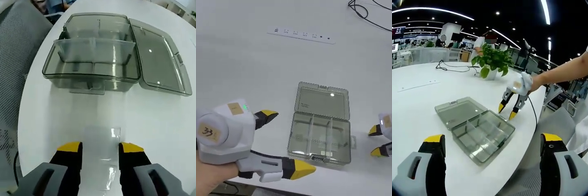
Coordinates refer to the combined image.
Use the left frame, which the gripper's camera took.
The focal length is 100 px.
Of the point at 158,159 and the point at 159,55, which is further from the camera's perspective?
the point at 159,55

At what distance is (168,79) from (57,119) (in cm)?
18.4

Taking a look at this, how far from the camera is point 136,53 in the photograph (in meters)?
0.108

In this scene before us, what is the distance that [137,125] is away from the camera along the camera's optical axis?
0.410 ft

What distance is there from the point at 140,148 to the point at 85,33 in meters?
0.228

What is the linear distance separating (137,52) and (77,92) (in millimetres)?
102

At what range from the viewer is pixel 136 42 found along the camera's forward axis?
0.115m

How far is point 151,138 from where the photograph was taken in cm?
11.8

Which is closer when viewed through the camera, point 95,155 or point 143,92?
point 95,155

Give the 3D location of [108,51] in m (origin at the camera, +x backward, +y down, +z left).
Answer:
(-0.126, -0.068, -0.014)

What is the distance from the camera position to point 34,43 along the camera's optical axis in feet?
0.560

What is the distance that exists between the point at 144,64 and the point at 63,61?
133 millimetres

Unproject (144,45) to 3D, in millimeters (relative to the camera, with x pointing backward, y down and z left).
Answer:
(-136, -94, -83)

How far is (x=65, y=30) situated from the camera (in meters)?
0.127

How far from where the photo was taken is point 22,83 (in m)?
0.154

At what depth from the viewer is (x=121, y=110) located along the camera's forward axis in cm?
13.1

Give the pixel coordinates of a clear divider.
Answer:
(109, 139)
